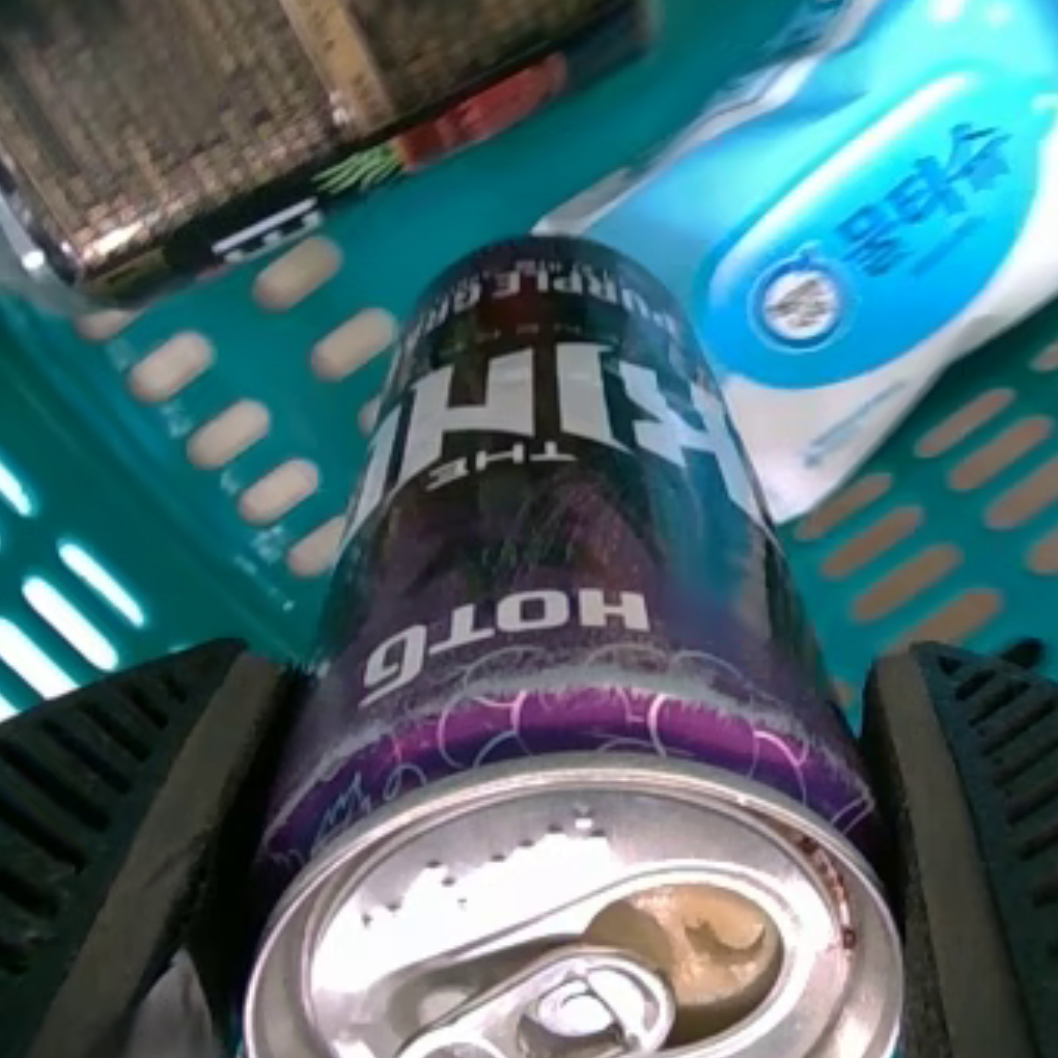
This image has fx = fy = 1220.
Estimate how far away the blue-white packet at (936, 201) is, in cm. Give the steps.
Actual size ≈ 7.7 cm
Opposite edges: (792, 24), (1027, 313)
Apparent size = √((1027 - 792)² + (313 - 24)²) = 372 px
Depth = focal length · actual size / apparent size = 1220 · 7.7 / 372 = 25.3 cm
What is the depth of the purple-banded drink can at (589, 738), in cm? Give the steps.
Actual size ≈ 4.8 cm
Opposite edges: (300, 714), (858, 762)
Apparent size = √((858 - 300)² + (762 - 714)²) = 560 px
Depth = focal length · actual size / apparent size = 1220 · 4.8 / 560 = 10.5 cm
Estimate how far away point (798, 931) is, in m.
0.10
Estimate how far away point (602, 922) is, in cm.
9.9
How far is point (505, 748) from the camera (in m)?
0.10
